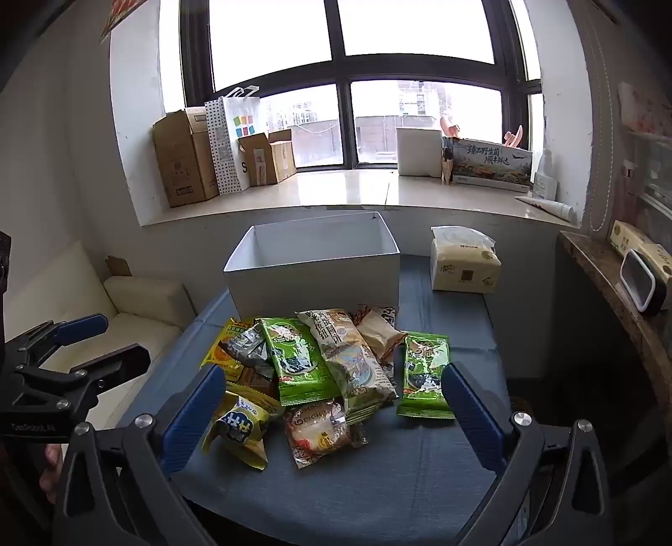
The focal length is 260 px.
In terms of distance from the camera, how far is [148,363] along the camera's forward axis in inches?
4.91

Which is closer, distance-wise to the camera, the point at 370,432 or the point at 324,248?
the point at 370,432

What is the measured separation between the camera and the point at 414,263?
0.586 meters

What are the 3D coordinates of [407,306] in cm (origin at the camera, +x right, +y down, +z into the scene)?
(14.2, 2.9, 46.8)

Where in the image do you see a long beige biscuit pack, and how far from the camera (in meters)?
[348, 357], 0.303 meters

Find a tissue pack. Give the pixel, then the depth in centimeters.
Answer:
[464,264], 44.4 centimeters

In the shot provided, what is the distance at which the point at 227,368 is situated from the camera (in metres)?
0.371

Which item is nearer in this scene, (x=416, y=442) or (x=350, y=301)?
(x=416, y=442)

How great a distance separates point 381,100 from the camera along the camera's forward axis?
2.826ft

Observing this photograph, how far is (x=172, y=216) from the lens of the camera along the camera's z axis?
789mm

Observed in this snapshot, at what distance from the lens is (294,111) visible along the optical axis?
96.5 centimetres

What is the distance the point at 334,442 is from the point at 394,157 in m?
1.101

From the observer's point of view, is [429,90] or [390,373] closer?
[390,373]

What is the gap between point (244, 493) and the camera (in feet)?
0.723

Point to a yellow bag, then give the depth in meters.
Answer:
[237,428], 0.244 meters

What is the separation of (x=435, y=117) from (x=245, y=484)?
1.263 meters

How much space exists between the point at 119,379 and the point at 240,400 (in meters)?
0.184

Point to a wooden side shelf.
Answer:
(621, 303)

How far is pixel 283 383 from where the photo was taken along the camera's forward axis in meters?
0.286

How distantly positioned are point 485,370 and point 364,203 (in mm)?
451

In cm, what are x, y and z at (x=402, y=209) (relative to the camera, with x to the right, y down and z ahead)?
(16.6, -18.8, 56.3)
